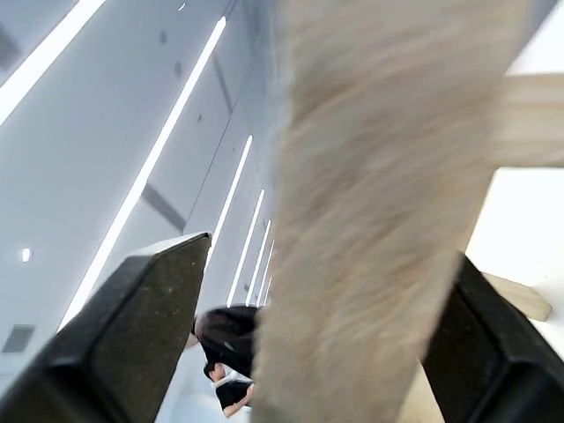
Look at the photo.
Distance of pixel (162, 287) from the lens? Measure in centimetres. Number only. 6.9
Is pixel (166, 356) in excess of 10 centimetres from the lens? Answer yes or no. No
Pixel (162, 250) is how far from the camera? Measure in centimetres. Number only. 7.1
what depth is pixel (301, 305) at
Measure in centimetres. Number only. 6.7
